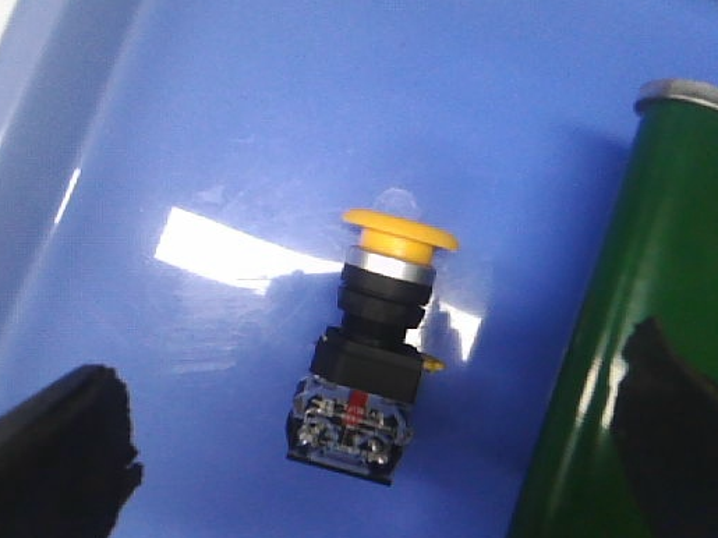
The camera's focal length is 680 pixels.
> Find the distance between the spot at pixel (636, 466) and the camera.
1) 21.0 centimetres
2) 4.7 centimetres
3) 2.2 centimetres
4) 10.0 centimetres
4
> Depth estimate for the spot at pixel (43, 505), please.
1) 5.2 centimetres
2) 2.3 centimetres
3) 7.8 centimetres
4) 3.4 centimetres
3
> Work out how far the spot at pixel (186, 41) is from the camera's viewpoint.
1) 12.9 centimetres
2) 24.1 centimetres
2
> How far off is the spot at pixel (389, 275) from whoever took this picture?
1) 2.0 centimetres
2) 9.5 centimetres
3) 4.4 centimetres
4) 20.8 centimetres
4
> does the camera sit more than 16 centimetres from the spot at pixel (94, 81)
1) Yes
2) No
1
